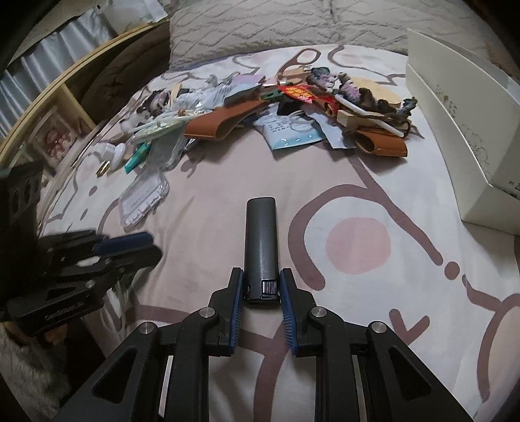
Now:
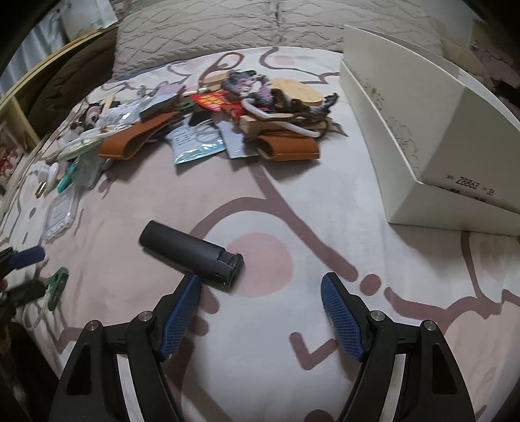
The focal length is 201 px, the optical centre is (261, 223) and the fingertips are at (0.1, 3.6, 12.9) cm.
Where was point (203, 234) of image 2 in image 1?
[311, 214]
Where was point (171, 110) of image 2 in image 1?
[254, 99]
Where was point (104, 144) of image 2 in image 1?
[190, 125]
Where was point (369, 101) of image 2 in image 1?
[443, 107]
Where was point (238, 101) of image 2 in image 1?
[327, 96]
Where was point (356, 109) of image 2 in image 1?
[427, 113]
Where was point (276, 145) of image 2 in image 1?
[375, 141]
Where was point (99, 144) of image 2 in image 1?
[181, 126]
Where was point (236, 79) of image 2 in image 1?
[319, 74]
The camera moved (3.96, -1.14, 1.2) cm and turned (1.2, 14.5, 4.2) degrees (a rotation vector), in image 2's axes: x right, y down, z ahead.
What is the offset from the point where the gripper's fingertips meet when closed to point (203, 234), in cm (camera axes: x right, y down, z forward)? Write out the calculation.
Match in image 1: (311, 214)
Lens distortion: small
Corrected for the turn = (311, 214) rotated by (-1.2, -14.5, -4.2) degrees = (259, 217)
Shift in x = 259 − 203 = 56 px
Pixels from centre = 259 − 261 = -2 px
Depth = (focal length × move right − pixels from centre × move ahead) / shift = (201 × 3.96 − (-2) × 1.2) / 56 = (795.96 − (-2.4)) / 56 = 798.36 / 56 = 14.3 cm
Right of the camera = (x − centre x) × depth / focal length = (203 − 261) × 14.3 / 201 = -4.1 cm
Down from the camera = (y − centre y) × depth / focal length = (234 − 223) × 14.3 / 201 = 0.8 cm
Offset = (right, down, depth) − fingertips = (-4.1, 0.8, 14.3) − (0.1, 3.6, 12.9) = (-4.2, -2.8, 1.4) cm
Between the fingers? no
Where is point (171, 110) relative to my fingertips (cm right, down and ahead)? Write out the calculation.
Match in image 1: (254, 99)
Lens distortion: too large to triangulate
Depth ≈ 21.9 cm
Right of the camera ≈ -12.1 cm
Down from the camera ≈ -15.2 cm
Offset = (right, down, depth) − fingertips = (-12.1, -15.2, 21.9) − (0.1, 3.6, 12.9) = (-12.2, -18.8, 9.0) cm
Between the fingers? no
